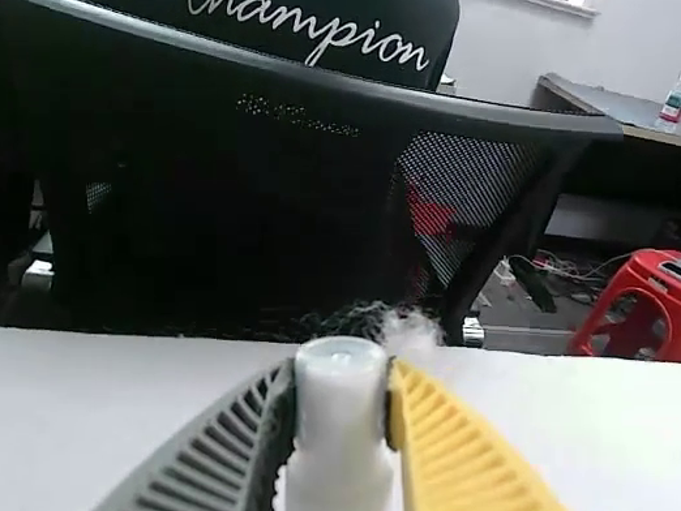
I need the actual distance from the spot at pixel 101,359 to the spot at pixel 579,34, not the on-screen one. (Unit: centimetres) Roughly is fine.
~204 cm
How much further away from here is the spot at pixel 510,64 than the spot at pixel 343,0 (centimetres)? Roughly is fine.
~132 cm
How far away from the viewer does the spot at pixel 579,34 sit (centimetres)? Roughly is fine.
~197 cm
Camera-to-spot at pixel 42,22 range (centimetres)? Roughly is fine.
~38 cm
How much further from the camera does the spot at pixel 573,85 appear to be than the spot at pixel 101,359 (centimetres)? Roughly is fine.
~163 cm
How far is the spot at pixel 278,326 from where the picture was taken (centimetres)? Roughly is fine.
~62 cm
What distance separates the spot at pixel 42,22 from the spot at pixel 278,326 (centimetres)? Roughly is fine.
~35 cm
